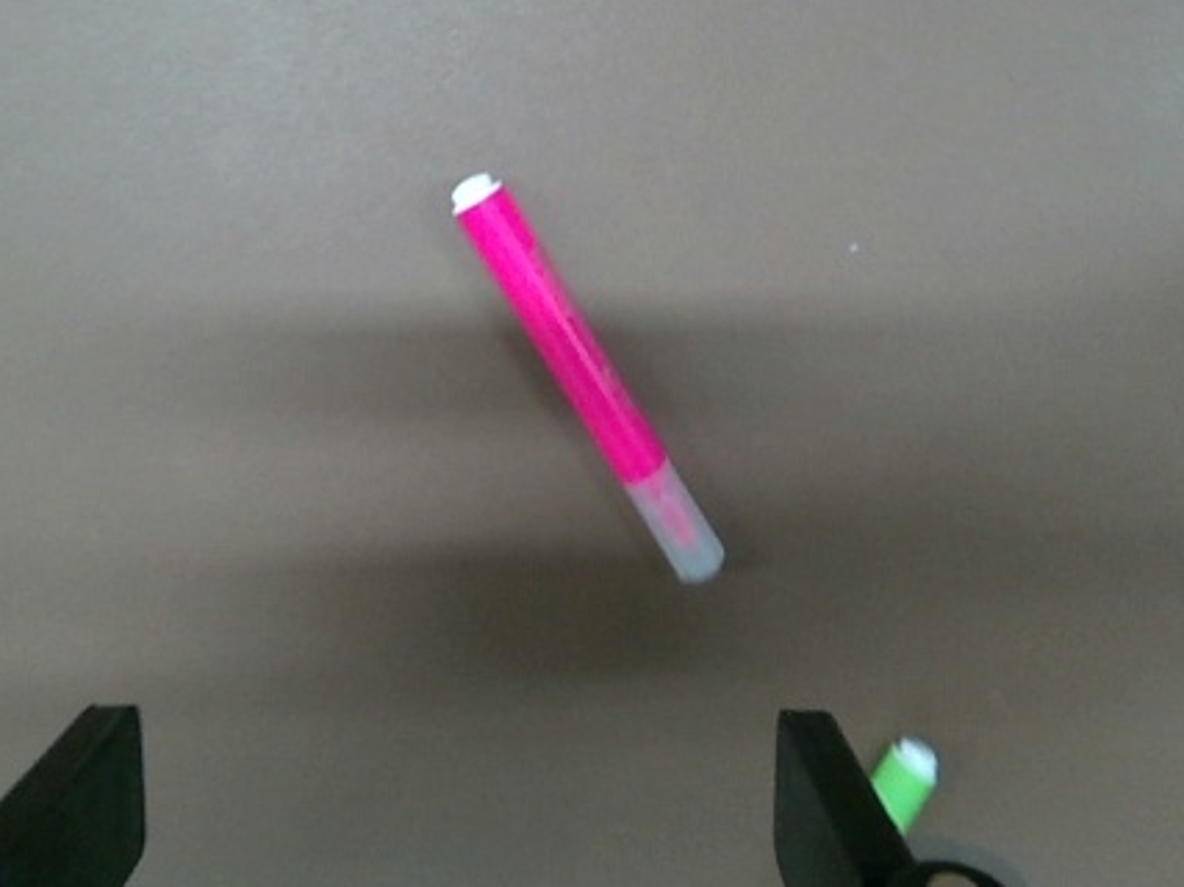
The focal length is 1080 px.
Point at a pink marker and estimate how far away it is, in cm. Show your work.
Location: (486, 212)
Endpoints: (469, 182), (708, 578)
Apparent size = √((708 − 469)² + (578 − 182)²) = 463 px
Physical size ≈ 13.4 cm
Distance = focal length × physical size ÷ apparent size = 1080 × 13.4 ÷ 463 = 31.3 cm
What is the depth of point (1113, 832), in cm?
34.1
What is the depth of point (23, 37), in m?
0.281
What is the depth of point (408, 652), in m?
0.314
